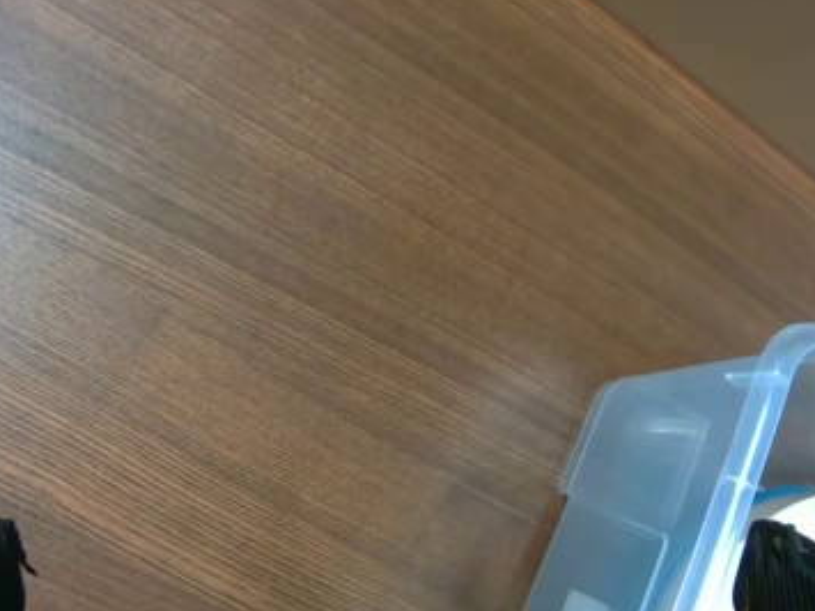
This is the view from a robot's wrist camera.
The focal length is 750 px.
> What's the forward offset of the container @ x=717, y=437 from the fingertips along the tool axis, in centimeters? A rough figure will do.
about 16 cm
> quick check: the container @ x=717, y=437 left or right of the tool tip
right
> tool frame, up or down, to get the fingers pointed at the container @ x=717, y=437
down
